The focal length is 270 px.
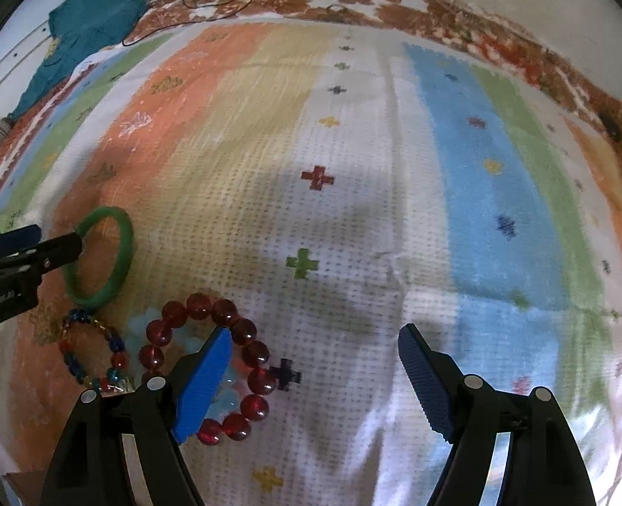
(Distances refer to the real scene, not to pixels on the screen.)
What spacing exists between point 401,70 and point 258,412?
34.0cm

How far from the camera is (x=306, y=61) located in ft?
0.770

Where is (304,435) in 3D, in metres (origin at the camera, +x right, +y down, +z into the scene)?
(-0.004, 0.086, 0.103)

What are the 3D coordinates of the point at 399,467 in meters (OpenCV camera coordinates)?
(0.044, 0.107, 0.094)

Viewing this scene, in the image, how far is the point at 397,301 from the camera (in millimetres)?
129

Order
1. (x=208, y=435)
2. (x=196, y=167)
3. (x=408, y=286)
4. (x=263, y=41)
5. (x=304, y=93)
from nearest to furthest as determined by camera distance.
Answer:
(x=208, y=435) → (x=408, y=286) → (x=196, y=167) → (x=304, y=93) → (x=263, y=41)

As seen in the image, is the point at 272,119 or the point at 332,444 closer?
the point at 332,444

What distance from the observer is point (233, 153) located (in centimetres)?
17.1

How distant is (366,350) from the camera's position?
0.393 feet

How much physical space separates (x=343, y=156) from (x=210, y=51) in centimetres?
26.7

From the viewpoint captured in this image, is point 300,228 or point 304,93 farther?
point 304,93

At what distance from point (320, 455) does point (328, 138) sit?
0.195 metres

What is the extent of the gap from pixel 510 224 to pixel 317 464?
0.658ft

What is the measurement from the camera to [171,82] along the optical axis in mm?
223

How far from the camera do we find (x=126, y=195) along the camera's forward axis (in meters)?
0.159

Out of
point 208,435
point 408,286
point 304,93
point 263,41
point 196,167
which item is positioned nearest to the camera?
point 208,435

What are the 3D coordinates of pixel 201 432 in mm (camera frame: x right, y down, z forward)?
(-50, 80, 91)

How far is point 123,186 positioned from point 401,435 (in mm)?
245

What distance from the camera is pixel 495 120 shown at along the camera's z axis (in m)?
0.217

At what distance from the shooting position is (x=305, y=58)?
23.9 centimetres

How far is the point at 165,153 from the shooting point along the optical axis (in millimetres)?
175

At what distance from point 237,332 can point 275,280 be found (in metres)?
0.032

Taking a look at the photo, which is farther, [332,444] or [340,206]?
[340,206]
